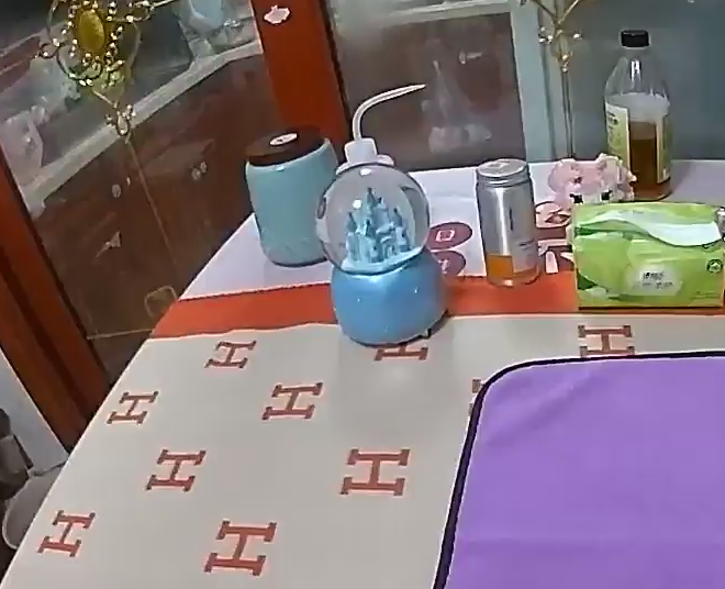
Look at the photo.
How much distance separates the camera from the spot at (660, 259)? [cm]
Depth: 52.9 cm.
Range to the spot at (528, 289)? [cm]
62.6 cm, roughly.
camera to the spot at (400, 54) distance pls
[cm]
90.9 cm or so.
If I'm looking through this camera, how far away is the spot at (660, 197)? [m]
Estimated at 0.733 m.
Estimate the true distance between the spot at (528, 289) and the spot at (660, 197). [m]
Around 0.244 m.
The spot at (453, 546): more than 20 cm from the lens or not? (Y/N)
Y
